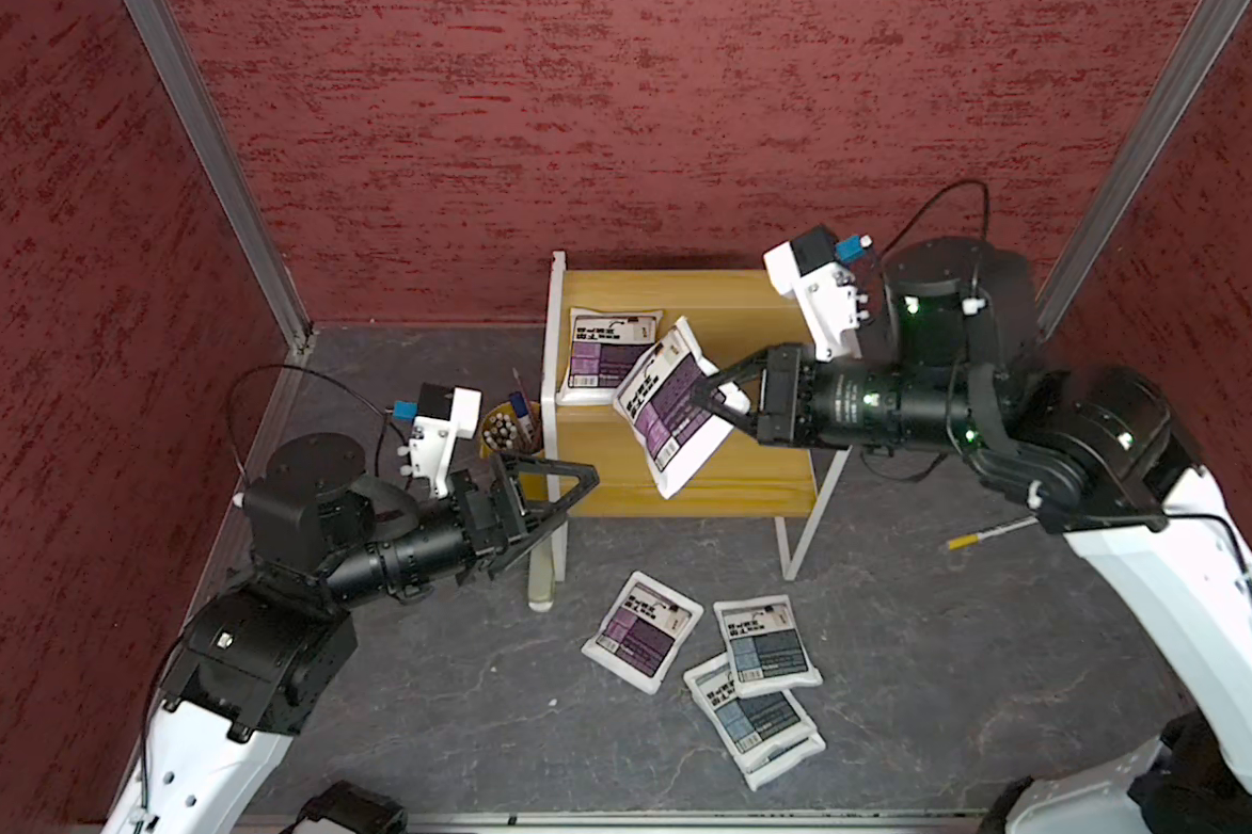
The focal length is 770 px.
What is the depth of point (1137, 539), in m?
0.385
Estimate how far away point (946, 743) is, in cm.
84.6
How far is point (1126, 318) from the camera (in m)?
1.063
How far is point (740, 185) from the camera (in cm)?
105.8
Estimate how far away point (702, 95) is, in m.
0.963
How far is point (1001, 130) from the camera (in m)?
1.008
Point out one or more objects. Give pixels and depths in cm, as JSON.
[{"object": "beige eraser case", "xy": [541, 562], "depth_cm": 92.8}]
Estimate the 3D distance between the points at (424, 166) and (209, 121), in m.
0.262
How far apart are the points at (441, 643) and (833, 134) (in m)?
0.801
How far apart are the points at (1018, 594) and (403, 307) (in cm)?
97.8
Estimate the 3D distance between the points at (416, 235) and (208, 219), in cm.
27.0
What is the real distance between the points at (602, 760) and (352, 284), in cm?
79.4
